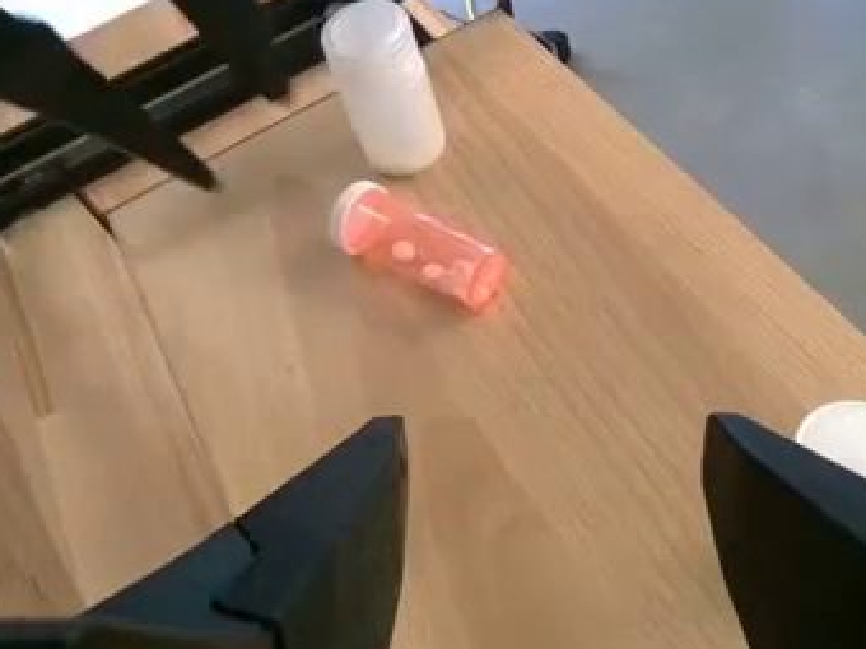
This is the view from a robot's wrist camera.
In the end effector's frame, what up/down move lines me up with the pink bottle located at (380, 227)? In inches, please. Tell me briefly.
It's 1.1 inches down in the gripper's frame.
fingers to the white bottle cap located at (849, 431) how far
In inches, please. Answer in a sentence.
The fingertips are 3.8 inches from the white bottle cap located at (849, 431).
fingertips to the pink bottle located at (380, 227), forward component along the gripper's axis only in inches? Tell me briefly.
I'd say 8.2 inches.
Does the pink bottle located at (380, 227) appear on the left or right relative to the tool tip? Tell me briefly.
Confirmed: left.
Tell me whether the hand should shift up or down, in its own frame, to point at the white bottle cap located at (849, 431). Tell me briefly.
Shift down.
